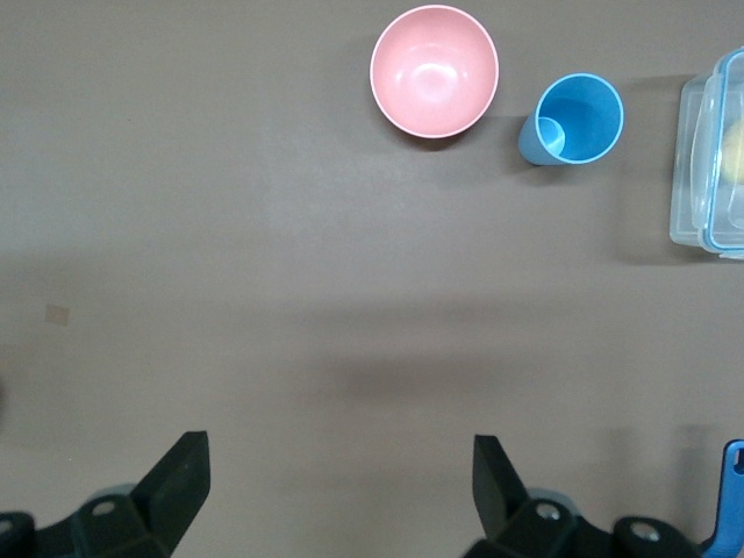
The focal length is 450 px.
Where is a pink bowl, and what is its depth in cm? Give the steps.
Position in the image: (435, 61)
Edge pixels: (370, 71), (498, 71)
Span in the image = 498 − 370 = 128 px
Physical span ≈ 13.7 cm
Distance = focal length × physical span / span in the image = 450 × 13.7 / 128 = 48.2 cm
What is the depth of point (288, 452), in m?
0.580
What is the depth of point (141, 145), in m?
0.540
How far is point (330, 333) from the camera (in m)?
0.560
